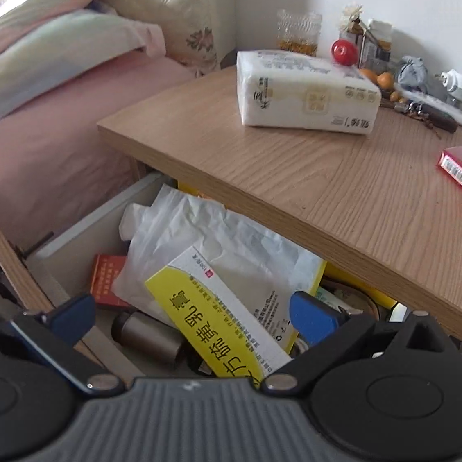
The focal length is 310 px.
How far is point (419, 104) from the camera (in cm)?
31.2
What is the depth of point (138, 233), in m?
0.310
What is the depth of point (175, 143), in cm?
26.6
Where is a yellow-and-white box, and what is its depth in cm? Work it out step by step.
Pixel: (221, 312)
Edges: (191, 344), (240, 301)
Apparent span = sqrt((240 - 191)^2 + (344 - 301)^2) = 65 px
Real span: about 5.1 cm
Distance = focal length * real span / apparent span = 310 * 5.1 / 65 = 24.3 cm
